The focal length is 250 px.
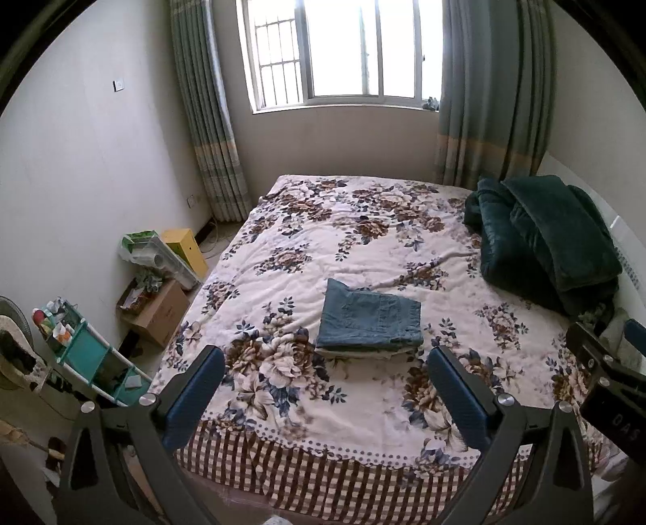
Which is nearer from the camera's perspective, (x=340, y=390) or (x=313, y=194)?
(x=340, y=390)

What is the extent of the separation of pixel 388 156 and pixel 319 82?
908 millimetres

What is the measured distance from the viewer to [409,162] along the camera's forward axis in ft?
5.886

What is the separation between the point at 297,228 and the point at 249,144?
50.86 inches

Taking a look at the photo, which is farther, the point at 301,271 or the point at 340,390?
the point at 301,271

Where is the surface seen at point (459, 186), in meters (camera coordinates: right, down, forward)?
(1.119, -0.708, 1.734)

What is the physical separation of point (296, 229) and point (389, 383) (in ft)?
3.028

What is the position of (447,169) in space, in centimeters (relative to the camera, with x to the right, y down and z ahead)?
(97.6, -81.3, 166.0)

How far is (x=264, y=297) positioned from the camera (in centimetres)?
93.8

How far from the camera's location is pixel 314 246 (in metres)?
1.187

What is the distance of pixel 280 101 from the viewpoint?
73.60 inches

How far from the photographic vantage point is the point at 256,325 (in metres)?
0.838

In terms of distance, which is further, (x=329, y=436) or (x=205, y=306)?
(x=205, y=306)

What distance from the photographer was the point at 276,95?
1827 millimetres

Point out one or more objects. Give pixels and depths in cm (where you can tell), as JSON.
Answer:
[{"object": "floral bedspread", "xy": [363, 242], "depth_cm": 119.2}, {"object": "teal shelf", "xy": [93, 355]}, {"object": "bright window", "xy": [343, 49]}, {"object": "cardboard box", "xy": [158, 315], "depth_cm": 138.2}, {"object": "folded pants", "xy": [370, 323], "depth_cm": 75.1}, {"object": "yellow box", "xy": [186, 246], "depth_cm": 168.4}]

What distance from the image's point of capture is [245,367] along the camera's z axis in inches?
28.03

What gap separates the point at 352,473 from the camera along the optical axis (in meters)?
0.469

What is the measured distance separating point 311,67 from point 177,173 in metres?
1.512
